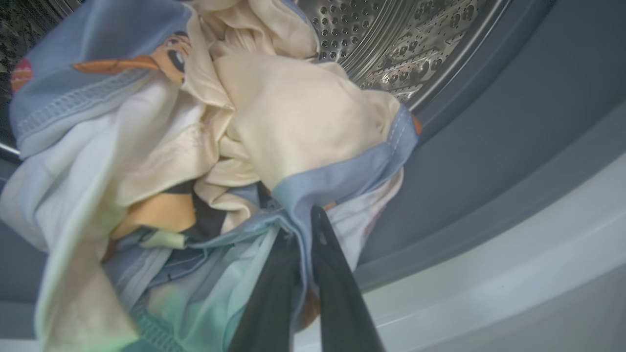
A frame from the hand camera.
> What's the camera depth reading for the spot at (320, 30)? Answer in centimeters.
Approx. 35.9 centimetres
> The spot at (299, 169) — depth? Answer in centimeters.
Approx. 9.0 centimetres
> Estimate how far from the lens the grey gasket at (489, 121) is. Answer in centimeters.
Approx. 10.0 centimetres
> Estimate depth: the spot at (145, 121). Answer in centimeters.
Approx. 8.9 centimetres
